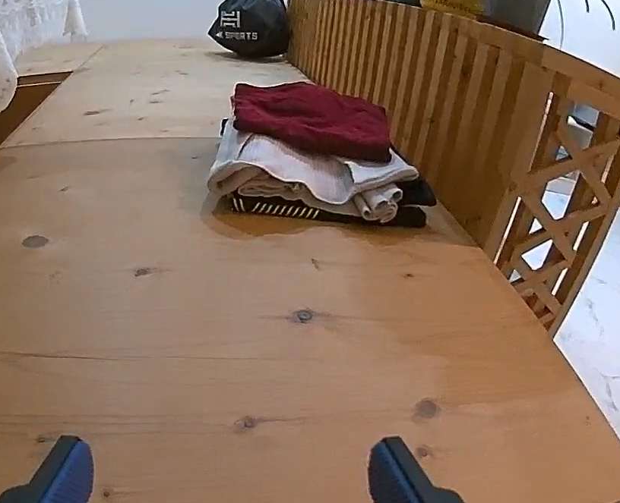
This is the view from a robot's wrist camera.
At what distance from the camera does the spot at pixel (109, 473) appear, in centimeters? 24.3 centimeters from the camera.
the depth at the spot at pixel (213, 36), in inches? 58.2 inches from the camera.
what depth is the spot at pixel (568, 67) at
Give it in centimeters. 45.9 centimeters.
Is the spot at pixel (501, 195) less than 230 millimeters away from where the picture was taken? no
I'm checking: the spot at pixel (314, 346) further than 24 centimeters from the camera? yes
